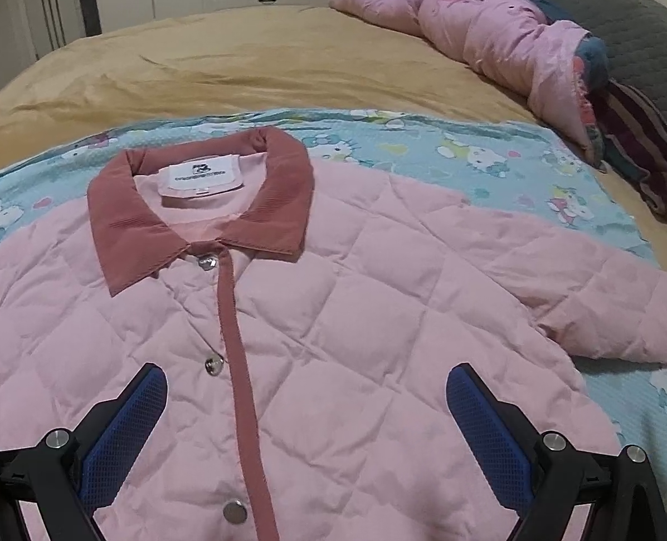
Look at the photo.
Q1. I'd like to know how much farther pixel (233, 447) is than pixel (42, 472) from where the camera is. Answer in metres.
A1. 0.139

